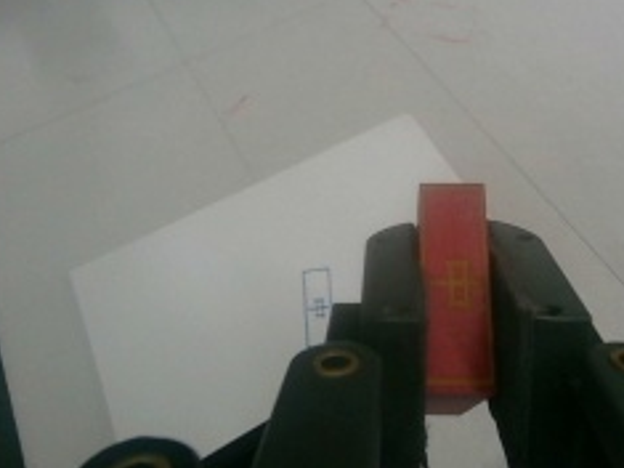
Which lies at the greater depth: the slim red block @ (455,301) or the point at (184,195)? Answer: The point at (184,195).
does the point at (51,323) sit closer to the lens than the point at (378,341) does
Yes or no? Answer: No.
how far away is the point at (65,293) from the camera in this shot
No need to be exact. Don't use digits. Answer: Twenty-three centimetres.
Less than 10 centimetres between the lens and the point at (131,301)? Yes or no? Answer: No.
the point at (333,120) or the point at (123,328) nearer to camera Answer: The point at (123,328).
